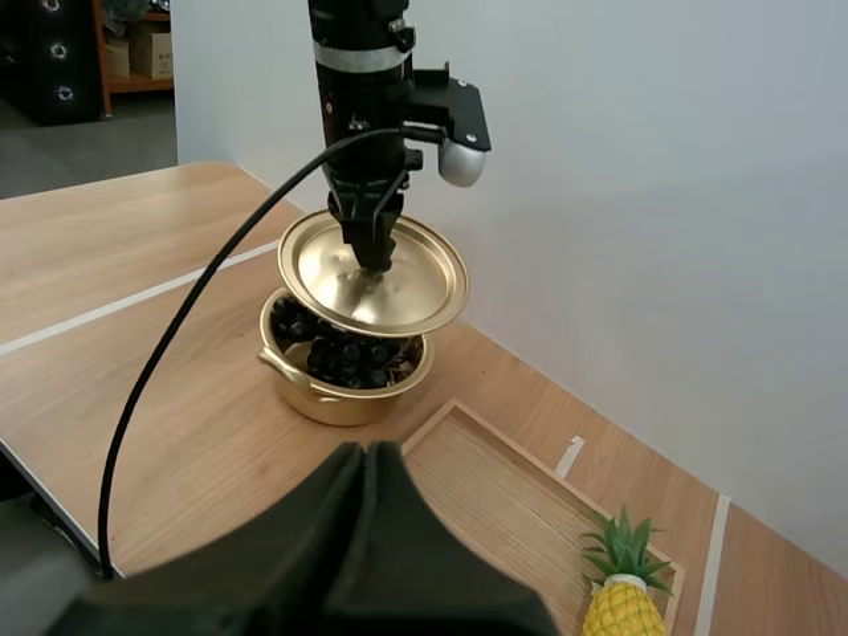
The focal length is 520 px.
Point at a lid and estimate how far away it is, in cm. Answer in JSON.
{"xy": [404, 301], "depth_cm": 43.1}
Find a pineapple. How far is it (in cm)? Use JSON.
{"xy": [623, 610], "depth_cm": 35.8}
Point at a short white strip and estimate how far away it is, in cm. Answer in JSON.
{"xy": [717, 542], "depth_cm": 51.2}
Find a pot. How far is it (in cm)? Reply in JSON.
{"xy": [325, 403], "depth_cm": 44.8}
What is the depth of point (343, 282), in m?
0.420
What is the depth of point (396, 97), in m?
0.318
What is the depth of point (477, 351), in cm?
63.2
